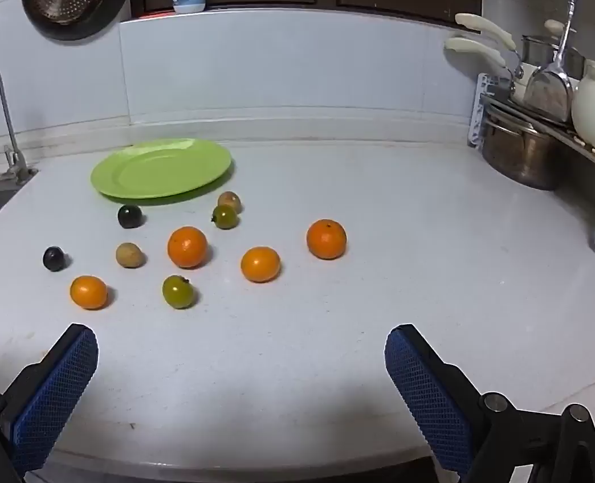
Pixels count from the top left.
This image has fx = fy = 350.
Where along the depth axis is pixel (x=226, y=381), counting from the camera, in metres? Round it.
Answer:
0.24 metres
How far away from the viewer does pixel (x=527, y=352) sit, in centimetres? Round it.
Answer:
26 centimetres
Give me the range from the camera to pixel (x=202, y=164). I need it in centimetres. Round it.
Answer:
52 centimetres
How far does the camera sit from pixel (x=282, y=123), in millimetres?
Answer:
631 millimetres
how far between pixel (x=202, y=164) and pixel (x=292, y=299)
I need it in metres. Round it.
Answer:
0.30 metres
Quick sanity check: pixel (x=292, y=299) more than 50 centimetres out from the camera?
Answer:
no
